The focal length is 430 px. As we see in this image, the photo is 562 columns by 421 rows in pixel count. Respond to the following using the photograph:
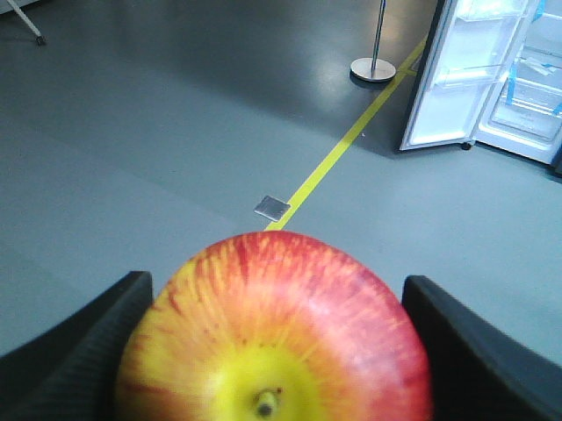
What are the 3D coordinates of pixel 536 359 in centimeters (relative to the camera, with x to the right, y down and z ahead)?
(4.9, 3.1, 8.3)

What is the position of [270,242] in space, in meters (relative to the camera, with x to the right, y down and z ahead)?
(-0.002, 0.011, 0.104)

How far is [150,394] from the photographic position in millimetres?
86

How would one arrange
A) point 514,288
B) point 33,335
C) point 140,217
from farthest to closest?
point 140,217 → point 514,288 → point 33,335

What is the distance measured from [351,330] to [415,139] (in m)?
2.006

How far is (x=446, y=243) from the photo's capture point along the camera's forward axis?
1.664 metres

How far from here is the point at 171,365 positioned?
88mm

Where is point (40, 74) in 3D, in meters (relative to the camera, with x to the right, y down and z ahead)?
(-1.342, -0.692, 2.465)

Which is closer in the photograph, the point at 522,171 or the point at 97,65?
the point at 522,171

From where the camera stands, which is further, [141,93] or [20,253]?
[141,93]

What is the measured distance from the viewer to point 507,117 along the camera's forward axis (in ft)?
6.705

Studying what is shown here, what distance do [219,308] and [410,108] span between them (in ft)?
6.247

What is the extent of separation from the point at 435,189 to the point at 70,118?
177.6 centimetres

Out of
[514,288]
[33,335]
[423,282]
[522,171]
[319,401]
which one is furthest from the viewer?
[522,171]

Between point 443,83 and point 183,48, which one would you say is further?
point 183,48

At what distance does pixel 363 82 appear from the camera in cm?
256.2

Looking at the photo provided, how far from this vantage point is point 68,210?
5.624 feet

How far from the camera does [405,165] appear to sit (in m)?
2.003

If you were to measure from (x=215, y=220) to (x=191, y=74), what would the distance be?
121.9cm

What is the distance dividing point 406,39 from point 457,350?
328.3cm

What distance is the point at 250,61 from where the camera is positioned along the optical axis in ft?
8.881

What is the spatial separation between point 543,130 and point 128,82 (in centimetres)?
213.4

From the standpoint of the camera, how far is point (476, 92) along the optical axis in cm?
187.2
